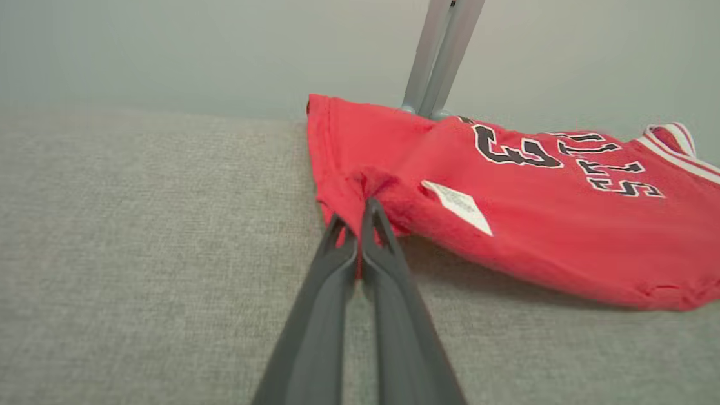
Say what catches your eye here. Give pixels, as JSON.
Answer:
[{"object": "jersey", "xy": [517, 227]}, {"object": "white label", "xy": [457, 206]}]

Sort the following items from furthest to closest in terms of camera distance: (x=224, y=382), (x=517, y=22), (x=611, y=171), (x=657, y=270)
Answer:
(x=517, y=22)
(x=611, y=171)
(x=657, y=270)
(x=224, y=382)

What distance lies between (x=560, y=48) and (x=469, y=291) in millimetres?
500

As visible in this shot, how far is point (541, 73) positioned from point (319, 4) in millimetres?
364

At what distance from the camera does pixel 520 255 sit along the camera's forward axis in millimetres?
140

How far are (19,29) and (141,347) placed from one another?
591 mm

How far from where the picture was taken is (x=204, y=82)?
1.575 feet

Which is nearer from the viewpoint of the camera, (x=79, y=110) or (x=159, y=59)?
(x=79, y=110)

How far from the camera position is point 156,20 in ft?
1.350

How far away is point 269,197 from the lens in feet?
0.552

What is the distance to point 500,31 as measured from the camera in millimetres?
454

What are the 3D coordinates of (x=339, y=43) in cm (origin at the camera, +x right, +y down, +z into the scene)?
(-3.1, -23.4, 45.1)

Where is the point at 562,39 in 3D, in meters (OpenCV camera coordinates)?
(0.303, -0.245, 0.464)

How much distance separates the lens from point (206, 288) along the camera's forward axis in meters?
0.126

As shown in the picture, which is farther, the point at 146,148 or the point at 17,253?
the point at 146,148

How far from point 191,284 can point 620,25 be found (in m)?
0.633

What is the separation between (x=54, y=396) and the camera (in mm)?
93

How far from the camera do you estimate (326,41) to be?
44.7cm
